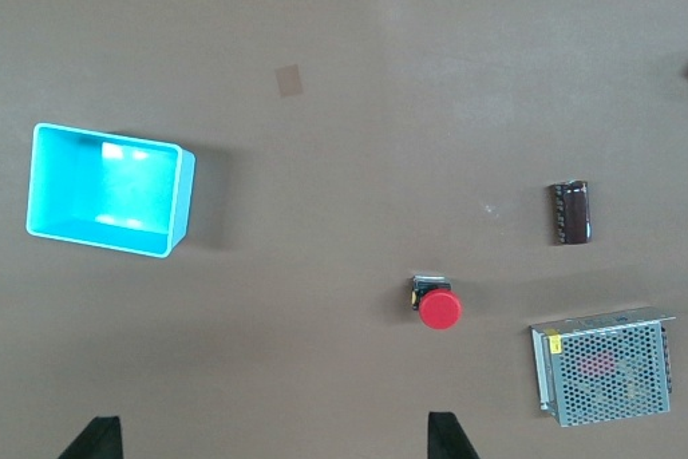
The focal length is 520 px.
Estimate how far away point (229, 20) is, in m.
0.528
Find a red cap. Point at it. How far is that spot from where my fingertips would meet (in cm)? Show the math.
Where the fingertips would meet: pixel (278, 426), depth ~ 16.4 cm
Red cap: pixel (442, 308), depth ~ 47.8 cm
Ahead = object depth - fingertip depth = 47.8 - 16.4 = 31.4 cm
Right of the fingertips ~ 13.2 cm
Down from the fingertips ~ 1.0 cm
Distance = sqrt(ahead**2 + right**2 + down**2) = sqrt(31.4**2 + 13.2**2 + 1.0**2) = 34.1 cm
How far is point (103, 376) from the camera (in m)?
0.589
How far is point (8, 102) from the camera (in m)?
0.554
